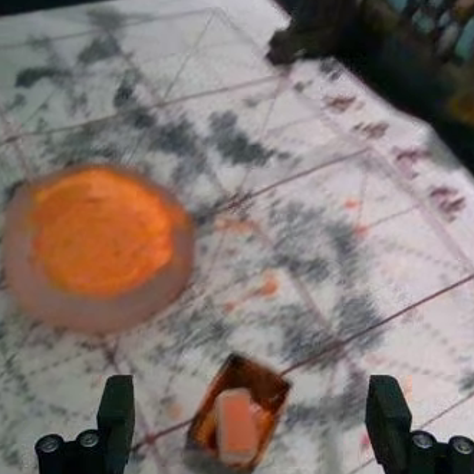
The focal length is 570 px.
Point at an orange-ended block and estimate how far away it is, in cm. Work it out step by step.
Position in the image: (236, 423)
Opposite edges: (235, 390), (239, 464)
Apparent size = √((239 − 235)² + (464 − 390)²) = 74 px
Actual size ≈ 2.2 cm
Depth = focal length × actual size / apparent size = 570 × 2.2 / 74 = 16.9 cm
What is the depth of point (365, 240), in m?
0.313
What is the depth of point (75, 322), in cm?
25.8
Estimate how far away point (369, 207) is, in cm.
32.8
